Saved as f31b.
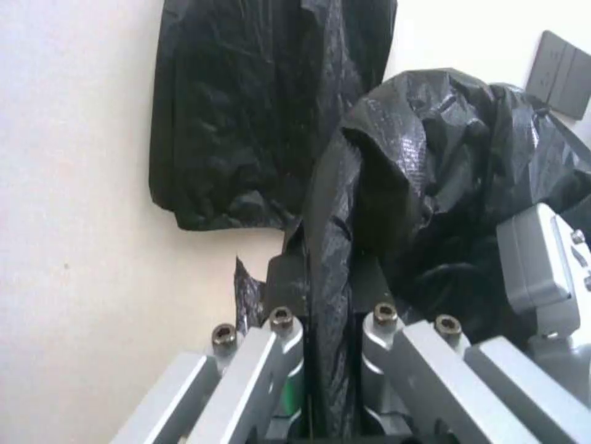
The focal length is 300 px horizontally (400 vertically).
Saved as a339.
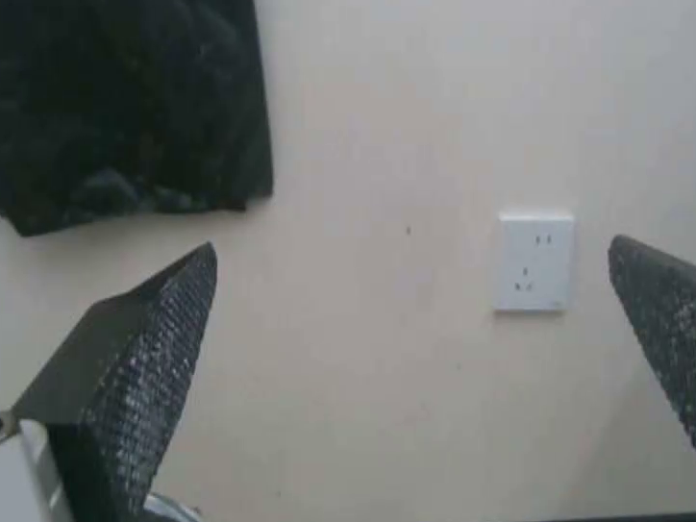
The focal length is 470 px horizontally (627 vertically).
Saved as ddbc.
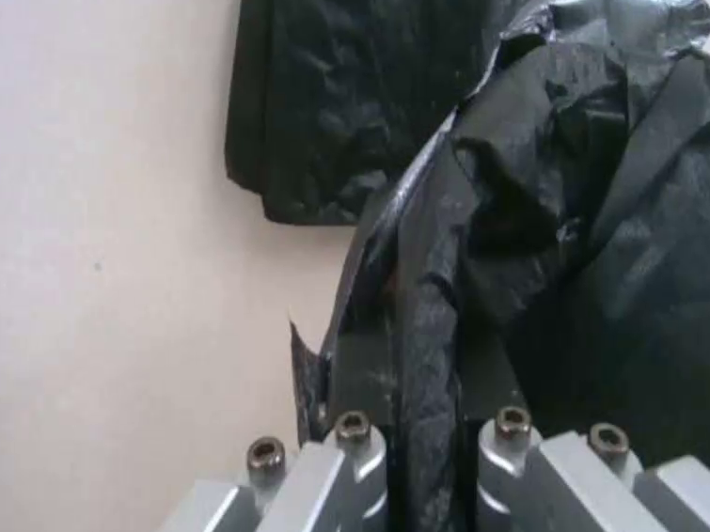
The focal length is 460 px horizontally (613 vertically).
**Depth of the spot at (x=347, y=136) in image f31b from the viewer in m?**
~0.123 m

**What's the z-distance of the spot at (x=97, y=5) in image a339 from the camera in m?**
~0.461 m

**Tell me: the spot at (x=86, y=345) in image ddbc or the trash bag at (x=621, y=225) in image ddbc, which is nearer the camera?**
the trash bag at (x=621, y=225) in image ddbc

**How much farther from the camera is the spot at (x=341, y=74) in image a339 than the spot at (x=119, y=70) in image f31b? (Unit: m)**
0.147 m

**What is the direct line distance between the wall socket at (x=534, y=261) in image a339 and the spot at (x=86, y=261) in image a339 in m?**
~0.542 m

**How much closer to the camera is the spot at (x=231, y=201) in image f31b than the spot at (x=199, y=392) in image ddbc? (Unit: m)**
0.069 m

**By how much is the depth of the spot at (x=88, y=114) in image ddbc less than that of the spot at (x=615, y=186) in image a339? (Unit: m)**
0.153 m

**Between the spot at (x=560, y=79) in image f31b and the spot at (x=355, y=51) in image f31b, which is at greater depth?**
the spot at (x=560, y=79) in image f31b

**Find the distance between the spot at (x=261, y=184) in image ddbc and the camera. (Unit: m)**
~0.402 m

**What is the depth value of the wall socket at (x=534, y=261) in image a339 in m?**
~0.569 m

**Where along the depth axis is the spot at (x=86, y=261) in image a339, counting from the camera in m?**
~0.565 m

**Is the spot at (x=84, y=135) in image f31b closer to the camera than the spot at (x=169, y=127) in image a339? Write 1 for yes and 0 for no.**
1

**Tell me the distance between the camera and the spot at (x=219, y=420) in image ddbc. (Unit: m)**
~0.499 m

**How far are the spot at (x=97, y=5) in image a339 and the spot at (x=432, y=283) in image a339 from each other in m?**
~0.424 m

